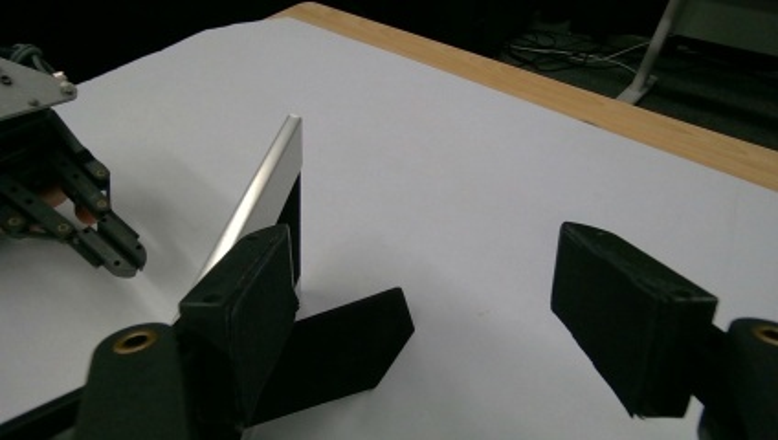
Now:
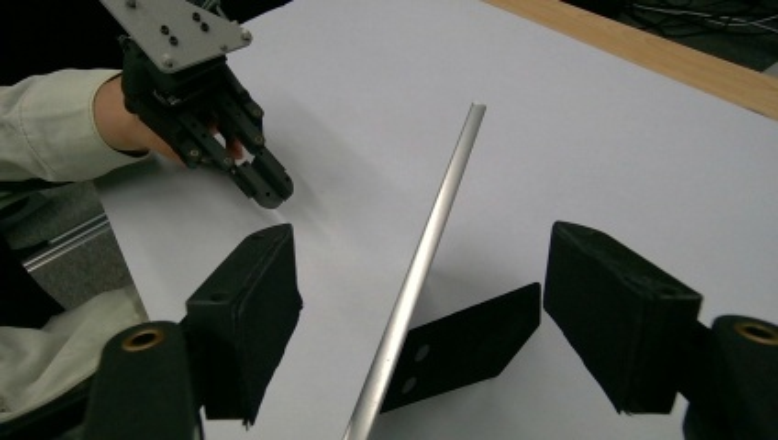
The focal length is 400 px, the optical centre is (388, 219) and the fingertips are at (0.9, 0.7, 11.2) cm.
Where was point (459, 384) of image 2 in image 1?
[331, 400]
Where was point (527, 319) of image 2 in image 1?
[397, 326]
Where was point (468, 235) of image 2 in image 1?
[347, 252]
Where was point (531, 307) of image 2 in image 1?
[398, 312]
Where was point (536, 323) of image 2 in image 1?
[410, 329]
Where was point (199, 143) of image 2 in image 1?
[22, 210]
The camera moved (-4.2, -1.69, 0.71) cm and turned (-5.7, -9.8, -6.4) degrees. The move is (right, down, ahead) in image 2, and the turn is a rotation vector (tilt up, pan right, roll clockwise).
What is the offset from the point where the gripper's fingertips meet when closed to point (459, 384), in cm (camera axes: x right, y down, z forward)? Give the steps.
In image 1: (331, 400)
Lens distortion: small
With the camera's turn undone = (331, 400) rotated by (5.7, 9.8, 6.4) degrees = (384, 349)
Disparity in x = 384 - 459 = -75 px
Pixels from centre = 384 - 388 = -4 px
Depth = (focal length * move right - pixels from centre * move ahead) / disparity = (400 * (-4.2) - (-4) * 0.71) / (-75) = (-1680 - (-2.84)) / (-75) = -1677.16 / (-75) = 22.4 cm
Right of the camera = (x - centre x) * depth / focal length = (459 - 388) * 22.4 / 400 = 4.0 cm
Down from the camera = (y - centre y) * depth / focal length = (384 - 219) * 22.4 / 400 = 9.2 cm
Offset = (right, down, depth) - fingertips = (4.0, 9.2, 22.4) - (0.9, 0.7, 11.2) = (3.1, 8.5, 11.2) cm
Between the fingers? no
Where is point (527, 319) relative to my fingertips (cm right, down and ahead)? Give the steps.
In image 1: (397, 326)
Lens distortion: small
With the camera's turn undone = (397, 326) rotated by (5.7, 9.8, 6.4) degrees = (456, 290)
Disparity in x = 456 - 527 = -71 px
Pixels from centre = 456 - 388 = 68 px
Depth = (focal length * move right - pixels from centre * move ahead) / disparity = (400 * (-4.2) - 68 * 0.71) / (-71) = (-1680 - 48.28) / (-71) = -1728.28 / (-71) = 24.3 cm
Right of the camera = (x - centre x) * depth / focal length = (527 - 388) * 24.3 / 400 = 8.4 cm
Down from the camera = (y - centre y) * depth / focal length = (319 - 219) * 24.3 / 400 = 6.1 cm
Offset = (right, down, depth) - fingertips = (8.4, 6.1, 24.3) - (0.9, 0.7, 11.2) = (7.5, 5.4, 13.1) cm
Between the fingers? no
